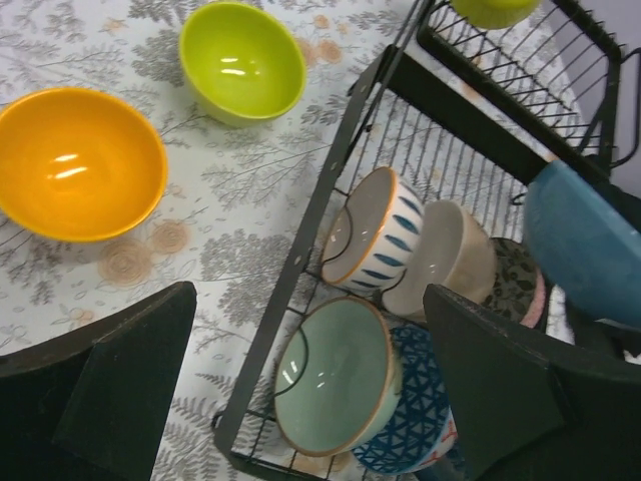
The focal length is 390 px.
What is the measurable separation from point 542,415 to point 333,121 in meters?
0.396

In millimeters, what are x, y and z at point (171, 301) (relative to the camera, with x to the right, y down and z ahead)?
(-45, 18, 125)

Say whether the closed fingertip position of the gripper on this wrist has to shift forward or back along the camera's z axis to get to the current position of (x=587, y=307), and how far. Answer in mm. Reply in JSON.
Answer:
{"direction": "forward", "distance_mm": 59}

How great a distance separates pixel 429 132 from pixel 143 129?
1.110 feet

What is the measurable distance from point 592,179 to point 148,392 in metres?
0.481

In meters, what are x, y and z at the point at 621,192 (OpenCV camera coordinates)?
(0.492, -0.082, 0.618)

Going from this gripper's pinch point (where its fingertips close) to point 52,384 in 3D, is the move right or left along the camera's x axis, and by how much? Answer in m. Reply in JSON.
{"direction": "left", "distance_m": 0.045}

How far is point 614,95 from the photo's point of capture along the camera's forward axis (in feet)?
1.513

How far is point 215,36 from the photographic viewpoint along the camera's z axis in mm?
348

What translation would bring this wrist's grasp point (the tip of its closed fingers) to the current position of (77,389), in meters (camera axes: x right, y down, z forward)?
(-0.045, 0.010, -0.073)

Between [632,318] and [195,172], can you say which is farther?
[195,172]

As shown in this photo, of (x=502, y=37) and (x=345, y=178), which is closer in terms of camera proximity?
(x=345, y=178)

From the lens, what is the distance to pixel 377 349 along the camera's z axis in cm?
29.6

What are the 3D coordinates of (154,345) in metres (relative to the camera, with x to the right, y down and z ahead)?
(-0.046, 0.029, 0.113)

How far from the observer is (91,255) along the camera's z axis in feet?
1.013

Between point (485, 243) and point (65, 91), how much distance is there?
0.337m

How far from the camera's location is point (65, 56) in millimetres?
329

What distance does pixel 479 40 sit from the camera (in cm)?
57.1

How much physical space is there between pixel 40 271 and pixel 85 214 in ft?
0.181

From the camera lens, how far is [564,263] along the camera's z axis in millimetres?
213

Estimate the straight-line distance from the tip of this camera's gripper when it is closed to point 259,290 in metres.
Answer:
0.218

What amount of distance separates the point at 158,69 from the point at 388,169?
23.1 centimetres

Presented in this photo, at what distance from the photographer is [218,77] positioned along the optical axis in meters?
0.362

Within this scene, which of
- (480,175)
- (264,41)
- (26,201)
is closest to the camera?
(26,201)

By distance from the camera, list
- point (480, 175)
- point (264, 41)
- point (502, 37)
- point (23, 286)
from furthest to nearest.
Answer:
point (502, 37), point (480, 175), point (264, 41), point (23, 286)

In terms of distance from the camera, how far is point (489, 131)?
1.492ft

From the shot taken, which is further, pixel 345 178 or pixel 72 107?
pixel 345 178
